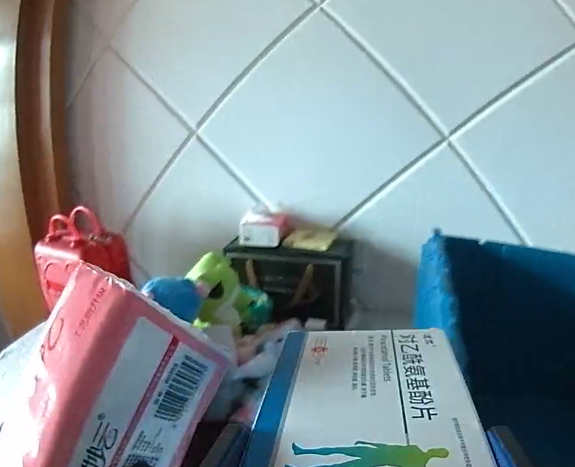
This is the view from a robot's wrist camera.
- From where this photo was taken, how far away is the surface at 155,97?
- 0.986 m
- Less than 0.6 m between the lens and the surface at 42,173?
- nope
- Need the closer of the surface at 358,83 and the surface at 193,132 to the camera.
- the surface at 358,83
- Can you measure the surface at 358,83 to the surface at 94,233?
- 0.683 m
